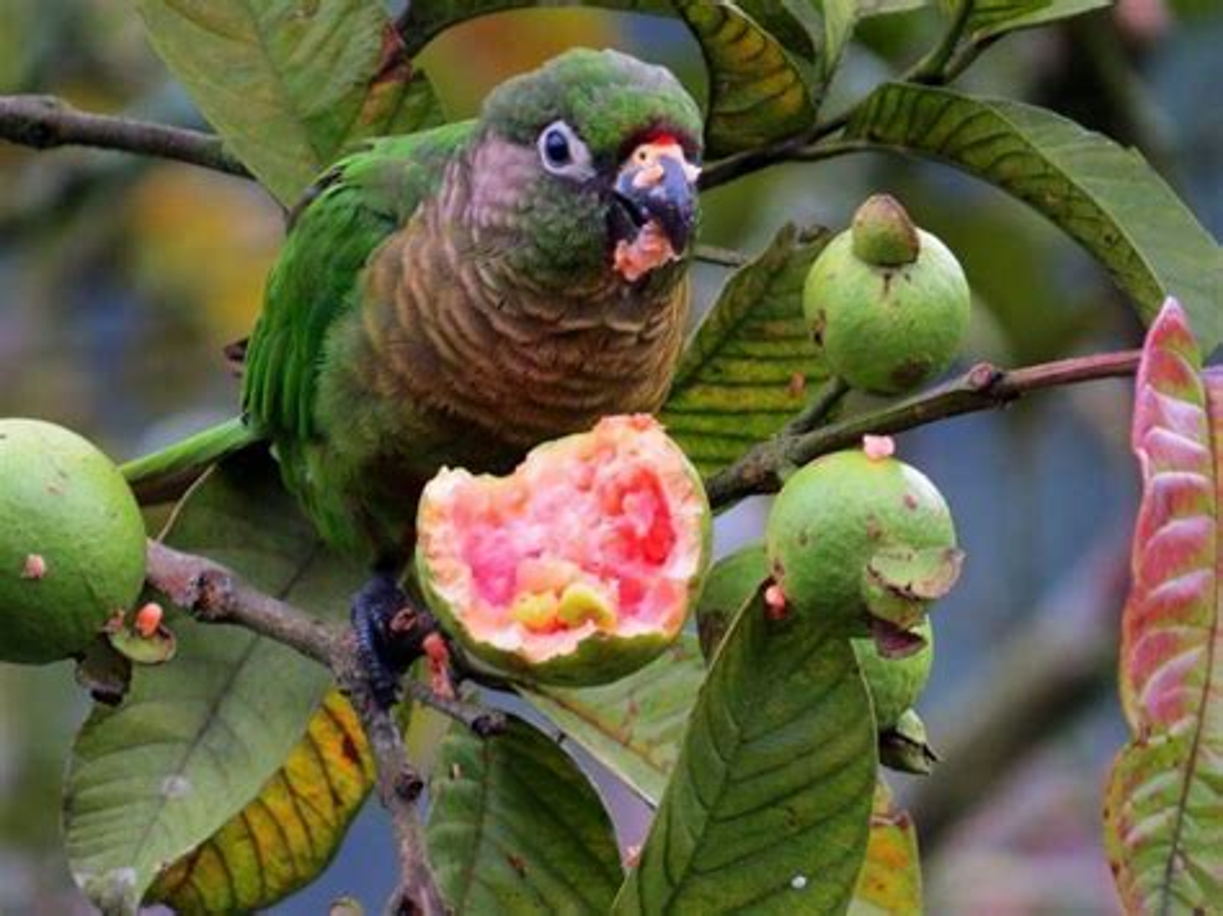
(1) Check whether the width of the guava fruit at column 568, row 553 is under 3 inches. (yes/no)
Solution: yes
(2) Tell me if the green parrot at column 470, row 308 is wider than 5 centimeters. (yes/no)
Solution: yes
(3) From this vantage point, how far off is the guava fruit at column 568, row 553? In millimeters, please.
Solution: 625 millimeters
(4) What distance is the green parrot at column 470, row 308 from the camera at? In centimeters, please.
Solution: 77.2 centimeters
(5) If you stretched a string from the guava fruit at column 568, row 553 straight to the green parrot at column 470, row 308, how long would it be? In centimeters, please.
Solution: 15.6 centimeters
